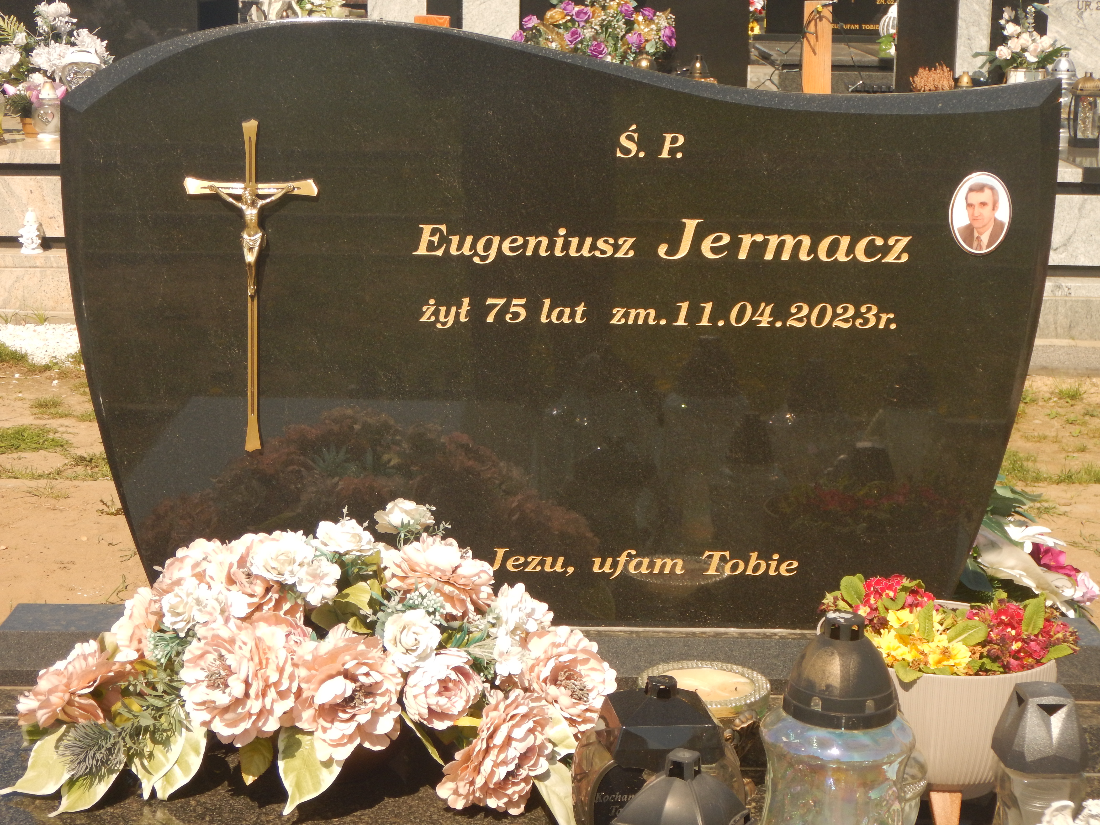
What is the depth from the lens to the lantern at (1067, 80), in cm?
720.0
